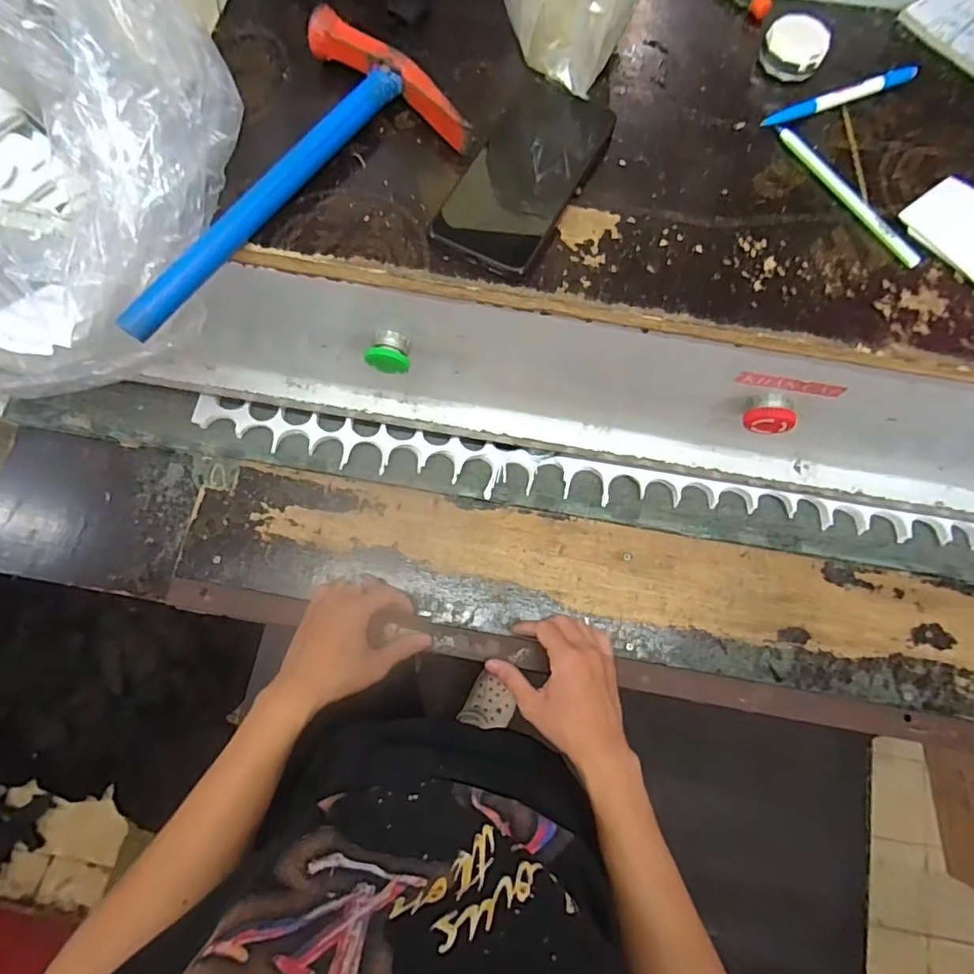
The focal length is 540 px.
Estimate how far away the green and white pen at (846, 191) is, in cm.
39.1
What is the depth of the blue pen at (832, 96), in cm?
41.7
